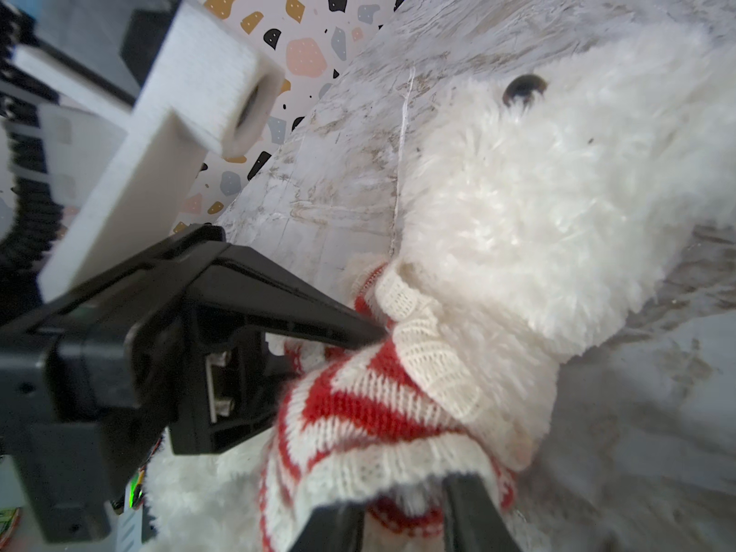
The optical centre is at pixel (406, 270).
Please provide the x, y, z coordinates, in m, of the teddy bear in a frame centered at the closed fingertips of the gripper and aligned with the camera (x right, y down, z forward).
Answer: (0.053, -0.081, 0.004)
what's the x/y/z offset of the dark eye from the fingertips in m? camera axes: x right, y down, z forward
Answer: (0.045, -0.113, 0.017)
